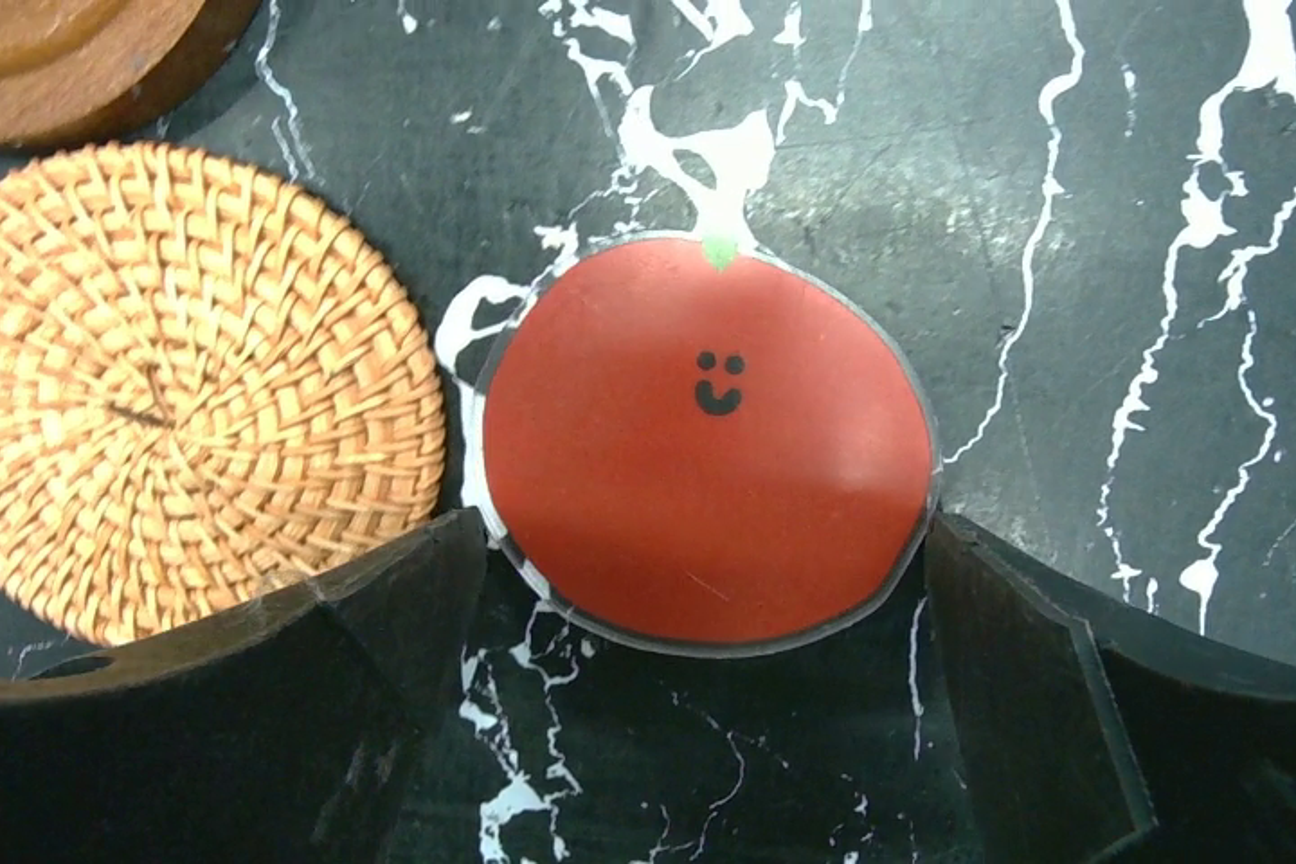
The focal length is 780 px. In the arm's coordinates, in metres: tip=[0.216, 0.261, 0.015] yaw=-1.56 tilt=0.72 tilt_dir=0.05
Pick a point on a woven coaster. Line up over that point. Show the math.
Woven coaster: at (211, 423)
Spot straight below the gripper: (698, 532)
Offset right in the picture: about -0.090 m
Offset up in the picture: about 0.021 m
Picture right, in the arm's axes = (cos(yaw), sin(yaw)) = (cos(-1.56), sin(-1.56)) = (0.011, -1.000)
Picture up, in the arm's axes = (-sin(yaw), cos(yaw)) = (1.000, 0.011)
Move = offset right * picture right + offset up * picture up = -0.090 * (0.011, -1.000) + 0.021 * (1.000, 0.011) = (0.020, 0.090) m
New position = tip + move = (0.216, 0.261) + (0.020, 0.090) = (0.236, 0.351) m
Length of the move = sqrt(0.020^2 + 0.090^2) = 0.092 m
Lined up to begin with (within 0.02 m)? 0.092 >= 0.02, so no
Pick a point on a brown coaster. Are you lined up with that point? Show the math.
Brown coaster: at (89, 63)
Spot straight below the gripper: (698, 532)
Offset right in the picture: about -0.100 m
Offset up in the picture: about 0.083 m
Picture right, in the arm's axes = (cos(yaw), sin(yaw)) = (cos(-1.56), sin(-1.56)) = (0.011, -1.000)
Picture up, in the arm's axes = (-sin(yaw), cos(yaw)) = (1.000, 0.011)
Move = offset right * picture right + offset up * picture up = -0.100 * (0.011, -1.000) + 0.083 * (1.000, 0.011) = (0.082, 0.101) m
New position = tip + move = (0.216, 0.261) + (0.082, 0.101) = (0.298, 0.362) m
Length of the move = sqrt(0.082^2 + 0.101^2) = 0.130 m
Lined up (within 0.02 m)? 0.130 >= 0.02, so no
